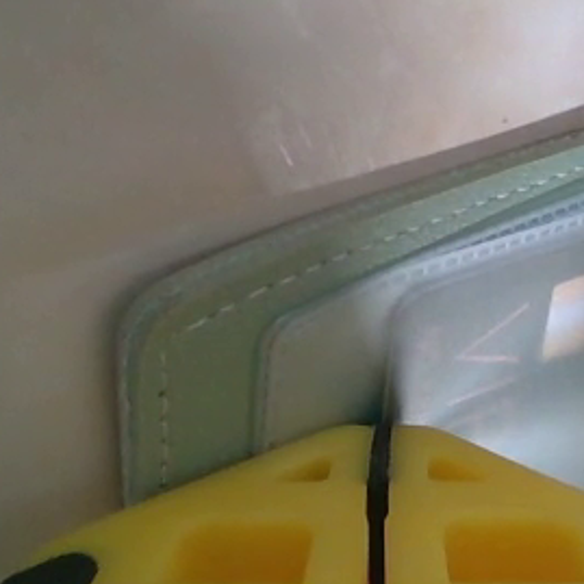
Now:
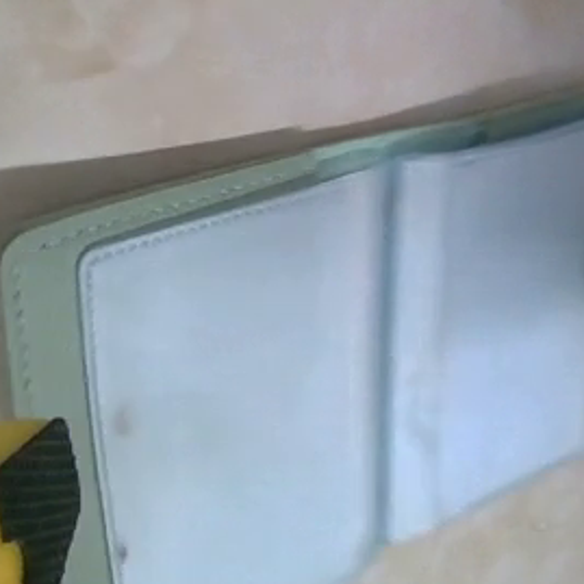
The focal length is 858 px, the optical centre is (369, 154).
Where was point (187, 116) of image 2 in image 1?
[446, 73]
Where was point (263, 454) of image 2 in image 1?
hidden
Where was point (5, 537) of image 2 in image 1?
on the gripper
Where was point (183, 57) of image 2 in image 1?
out of view
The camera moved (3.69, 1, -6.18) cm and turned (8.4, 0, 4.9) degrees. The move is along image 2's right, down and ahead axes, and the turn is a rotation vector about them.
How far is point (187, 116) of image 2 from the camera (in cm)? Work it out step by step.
Same point in image 1: (446, 73)
Lens distortion: small
Corrected for the turn = (446, 73) rotated by (-8.4, 0, -4.9) degrees = (444, 193)
Shift in x = 444 − 187 = 257 px
Pixels from centre = 444 − 369 = 75 px
Depth = (focal length × move right − pixels from centre × move ahead) / shift = (858 × 3.69 − 75 × (-6.18)) / 257 = (3166.02 − (-463.5)) / 257 = 3629.52 / 257 = 14.1 cm
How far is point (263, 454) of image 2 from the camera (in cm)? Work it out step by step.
Same point in image 1: hidden, so can't triangulate
Estimated depth ≈ 16.0 cm
